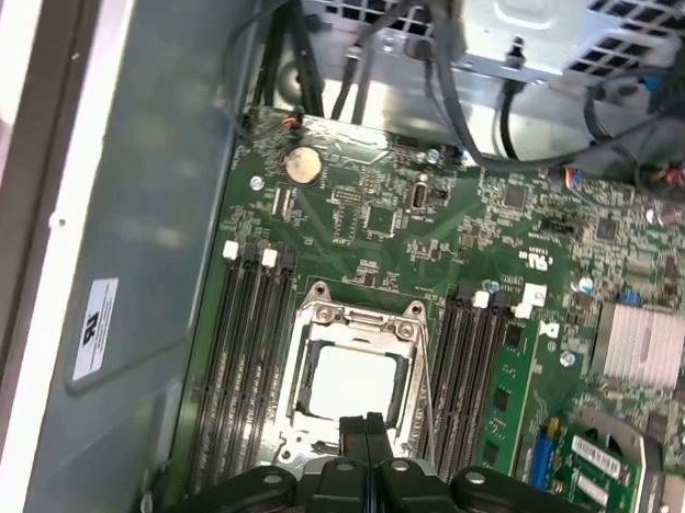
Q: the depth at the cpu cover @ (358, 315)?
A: approximately 23.8 centimetres
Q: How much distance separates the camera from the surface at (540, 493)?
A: approximately 10.0 centimetres
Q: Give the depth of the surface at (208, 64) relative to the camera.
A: approximately 18.4 centimetres
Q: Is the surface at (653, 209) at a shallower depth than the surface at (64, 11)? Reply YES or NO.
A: NO
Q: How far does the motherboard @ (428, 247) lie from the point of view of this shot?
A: approximately 24.9 centimetres
